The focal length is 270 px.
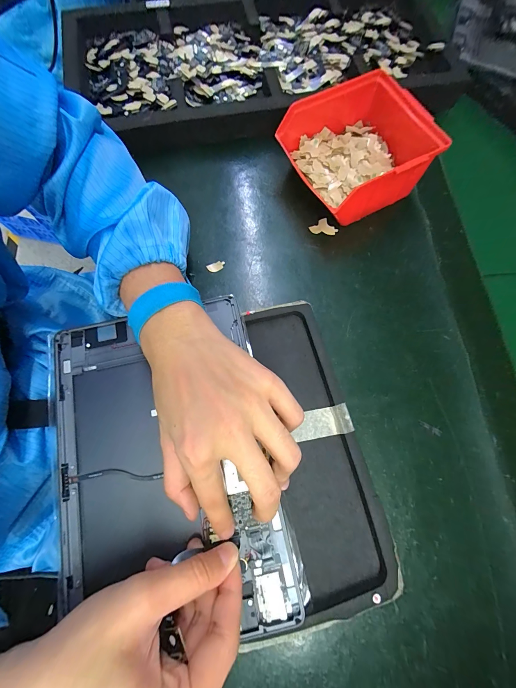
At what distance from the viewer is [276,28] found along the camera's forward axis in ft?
1.205

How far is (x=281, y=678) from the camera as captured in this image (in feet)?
0.669

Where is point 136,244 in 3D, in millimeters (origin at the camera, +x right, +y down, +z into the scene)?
(-92, -76, 207)

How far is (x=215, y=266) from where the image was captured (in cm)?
29.5

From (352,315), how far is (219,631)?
0.268m

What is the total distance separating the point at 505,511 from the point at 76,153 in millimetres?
484

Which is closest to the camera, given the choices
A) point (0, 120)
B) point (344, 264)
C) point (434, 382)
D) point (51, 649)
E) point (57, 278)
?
point (51, 649)

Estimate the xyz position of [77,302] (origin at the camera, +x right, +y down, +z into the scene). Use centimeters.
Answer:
(-26.6, -6.1, 40.0)

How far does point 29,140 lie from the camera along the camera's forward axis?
0.678 ft

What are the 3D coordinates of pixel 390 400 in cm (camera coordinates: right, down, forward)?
(12.8, 5.5, 26.3)

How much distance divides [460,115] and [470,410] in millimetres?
382

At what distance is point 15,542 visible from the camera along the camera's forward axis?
13.34 inches

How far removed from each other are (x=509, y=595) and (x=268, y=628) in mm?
198

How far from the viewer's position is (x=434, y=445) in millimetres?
253

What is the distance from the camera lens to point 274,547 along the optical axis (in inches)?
8.15

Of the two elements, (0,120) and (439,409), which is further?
(439,409)

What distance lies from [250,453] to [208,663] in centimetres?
11.0

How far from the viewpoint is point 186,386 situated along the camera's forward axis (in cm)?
17.8

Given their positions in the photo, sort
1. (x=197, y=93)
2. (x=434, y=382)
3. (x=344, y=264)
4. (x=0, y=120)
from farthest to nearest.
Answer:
(x=197, y=93) → (x=344, y=264) → (x=434, y=382) → (x=0, y=120)

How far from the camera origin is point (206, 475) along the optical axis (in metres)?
0.165

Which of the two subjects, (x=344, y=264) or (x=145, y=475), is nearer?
(x=145, y=475)

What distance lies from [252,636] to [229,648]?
0.052 m

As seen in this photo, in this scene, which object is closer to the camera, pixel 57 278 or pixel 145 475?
pixel 145 475
